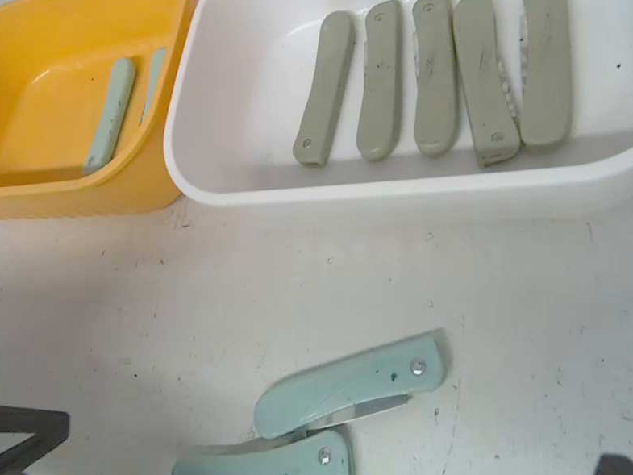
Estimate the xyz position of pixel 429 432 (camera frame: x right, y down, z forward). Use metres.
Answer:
(0.047, 0.077, 0.250)

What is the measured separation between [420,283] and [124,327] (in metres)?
0.178

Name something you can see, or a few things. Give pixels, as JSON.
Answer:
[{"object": "white tray", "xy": [429, 193]}]

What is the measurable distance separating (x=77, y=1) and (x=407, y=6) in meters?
0.248

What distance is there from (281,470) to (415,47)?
0.736ft

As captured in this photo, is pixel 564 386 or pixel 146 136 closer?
pixel 564 386

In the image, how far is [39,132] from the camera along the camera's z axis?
0.440 metres

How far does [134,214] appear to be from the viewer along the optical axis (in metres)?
0.356

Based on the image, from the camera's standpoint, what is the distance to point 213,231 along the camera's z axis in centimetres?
32.8

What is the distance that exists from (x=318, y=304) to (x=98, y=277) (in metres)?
0.156

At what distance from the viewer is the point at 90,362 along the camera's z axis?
0.327 meters

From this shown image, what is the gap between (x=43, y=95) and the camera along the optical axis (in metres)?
0.459

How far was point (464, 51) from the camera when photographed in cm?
29.4

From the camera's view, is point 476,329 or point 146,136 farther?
point 146,136

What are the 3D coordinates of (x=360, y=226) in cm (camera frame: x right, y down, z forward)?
(2.2, -0.7, 28.8)

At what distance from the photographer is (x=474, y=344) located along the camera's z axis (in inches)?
10.03

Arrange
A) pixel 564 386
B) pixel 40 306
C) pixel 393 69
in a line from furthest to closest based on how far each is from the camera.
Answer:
pixel 40 306, pixel 393 69, pixel 564 386

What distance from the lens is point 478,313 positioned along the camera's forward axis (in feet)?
0.850
